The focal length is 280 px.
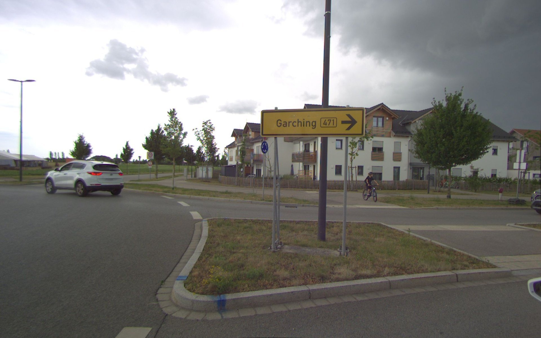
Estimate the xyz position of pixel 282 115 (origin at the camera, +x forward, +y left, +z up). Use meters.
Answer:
(4.76, -0.17, 0.92)

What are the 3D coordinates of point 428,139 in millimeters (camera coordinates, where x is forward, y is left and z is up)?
(17894, -10071, 1934)

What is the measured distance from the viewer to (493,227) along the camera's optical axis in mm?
7684

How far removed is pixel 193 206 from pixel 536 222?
1081 cm

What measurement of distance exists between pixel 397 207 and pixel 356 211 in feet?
9.40

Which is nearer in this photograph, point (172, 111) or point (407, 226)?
point (407, 226)

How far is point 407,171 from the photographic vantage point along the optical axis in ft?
111

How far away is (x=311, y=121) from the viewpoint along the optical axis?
15.2 ft

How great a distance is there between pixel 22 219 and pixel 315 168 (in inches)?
1149

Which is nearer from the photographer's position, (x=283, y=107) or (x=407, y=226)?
(x=283, y=107)

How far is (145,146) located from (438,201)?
32.4 metres

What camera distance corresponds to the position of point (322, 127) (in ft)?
15.0

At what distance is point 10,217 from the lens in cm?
695

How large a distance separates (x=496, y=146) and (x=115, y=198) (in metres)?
43.3

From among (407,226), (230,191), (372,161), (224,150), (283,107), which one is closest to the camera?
(283,107)

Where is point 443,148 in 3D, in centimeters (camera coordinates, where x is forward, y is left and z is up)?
(1749, -1079, 135)

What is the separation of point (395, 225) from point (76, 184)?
44.2 ft

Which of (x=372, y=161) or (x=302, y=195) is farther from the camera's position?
(x=372, y=161)

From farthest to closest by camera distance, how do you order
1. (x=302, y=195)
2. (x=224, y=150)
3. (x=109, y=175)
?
(x=224, y=150), (x=302, y=195), (x=109, y=175)

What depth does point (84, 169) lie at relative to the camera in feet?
41.5

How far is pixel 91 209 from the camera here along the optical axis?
840cm

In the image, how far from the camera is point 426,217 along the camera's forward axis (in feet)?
30.5

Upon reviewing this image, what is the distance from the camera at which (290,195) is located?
52.7 ft
